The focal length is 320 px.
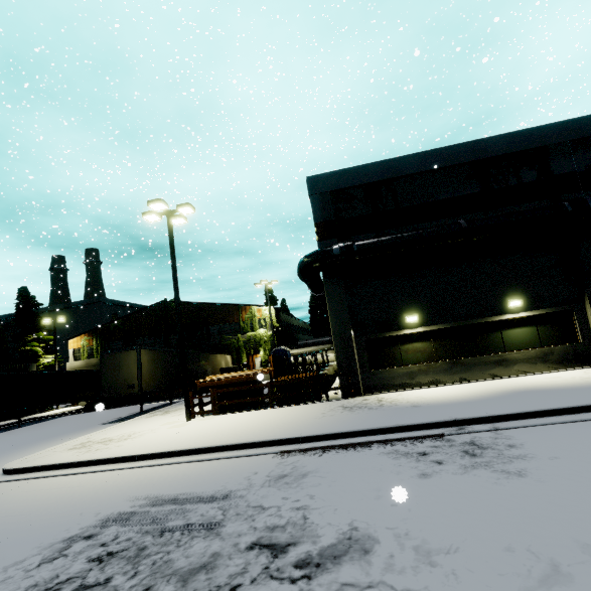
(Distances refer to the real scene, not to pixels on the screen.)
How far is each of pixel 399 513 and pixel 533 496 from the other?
198 cm

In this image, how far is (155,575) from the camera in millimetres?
4117

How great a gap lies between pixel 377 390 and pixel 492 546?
1121cm

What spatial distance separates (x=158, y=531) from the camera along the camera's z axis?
17.3 feet

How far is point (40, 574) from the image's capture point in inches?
179

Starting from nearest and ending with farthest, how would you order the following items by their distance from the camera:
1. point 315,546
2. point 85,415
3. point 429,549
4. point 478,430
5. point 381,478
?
point 429,549
point 315,546
point 381,478
point 478,430
point 85,415

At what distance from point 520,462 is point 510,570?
313 cm

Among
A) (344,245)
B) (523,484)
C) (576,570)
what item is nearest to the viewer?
(576,570)

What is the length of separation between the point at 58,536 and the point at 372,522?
5526 mm

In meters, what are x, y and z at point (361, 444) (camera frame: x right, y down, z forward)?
(1.71, 3.85, 8.16)

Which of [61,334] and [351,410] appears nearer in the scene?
[351,410]

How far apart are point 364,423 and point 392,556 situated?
5.48m

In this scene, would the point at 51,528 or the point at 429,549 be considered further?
the point at 51,528

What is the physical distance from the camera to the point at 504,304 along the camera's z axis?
14.4 metres

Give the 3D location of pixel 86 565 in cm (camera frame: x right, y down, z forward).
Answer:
(-306, 394, 461)

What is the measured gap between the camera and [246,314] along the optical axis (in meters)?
34.4

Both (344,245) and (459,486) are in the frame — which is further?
(344,245)

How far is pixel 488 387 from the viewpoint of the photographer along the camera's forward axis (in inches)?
463

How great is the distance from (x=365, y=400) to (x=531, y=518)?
343 inches

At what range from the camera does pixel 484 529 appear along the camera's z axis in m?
4.05

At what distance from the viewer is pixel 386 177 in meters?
15.8

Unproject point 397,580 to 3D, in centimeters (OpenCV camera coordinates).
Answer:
(111, 311, 340)

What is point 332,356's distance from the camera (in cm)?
2974
